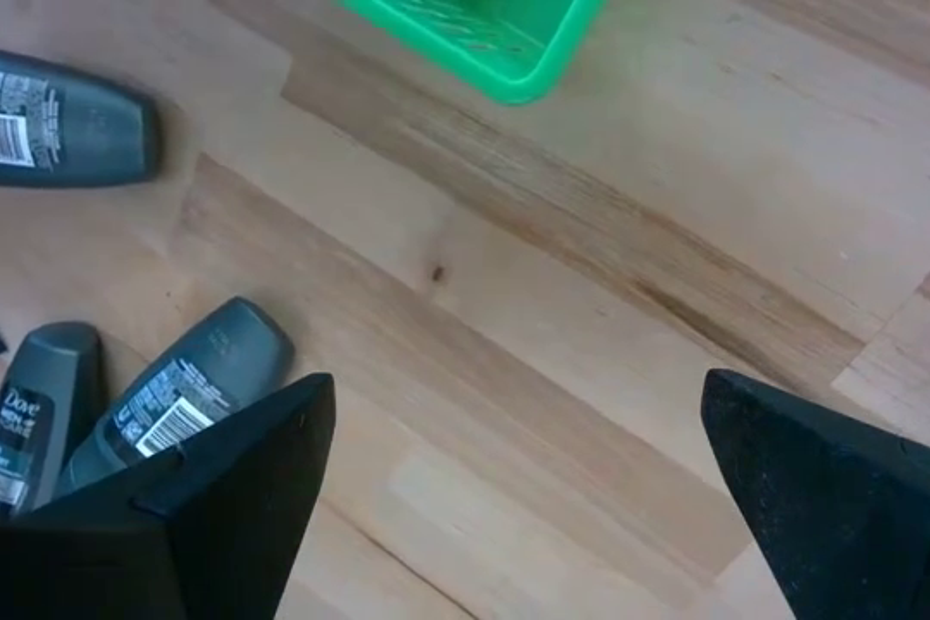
How much farther forward along the approach axis is the green basket at pixel (519, 35) than the fingertips?
a) 12 cm
b) 4 cm
c) 7 cm
Answer: c)
Before approaching the green basket at pixel (519, 35), how far must I move horizontally and vertically to be lined up?
a) left: 0 cm, down: 7 cm
b) left: 0 cm, up: 7 cm
Answer: b)
